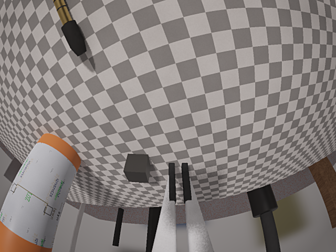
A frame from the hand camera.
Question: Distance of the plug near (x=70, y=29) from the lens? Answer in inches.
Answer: 2 inches

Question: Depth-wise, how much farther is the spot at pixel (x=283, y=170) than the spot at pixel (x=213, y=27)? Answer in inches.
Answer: 4 inches

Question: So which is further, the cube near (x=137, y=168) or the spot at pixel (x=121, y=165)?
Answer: The spot at pixel (x=121, y=165)

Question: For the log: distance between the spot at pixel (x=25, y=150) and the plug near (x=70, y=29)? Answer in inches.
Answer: 9 inches

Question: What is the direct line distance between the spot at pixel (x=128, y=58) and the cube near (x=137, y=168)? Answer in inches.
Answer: 3 inches

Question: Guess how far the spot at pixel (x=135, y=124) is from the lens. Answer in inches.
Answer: 4 inches

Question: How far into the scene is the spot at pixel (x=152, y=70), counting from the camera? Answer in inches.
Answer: 3 inches

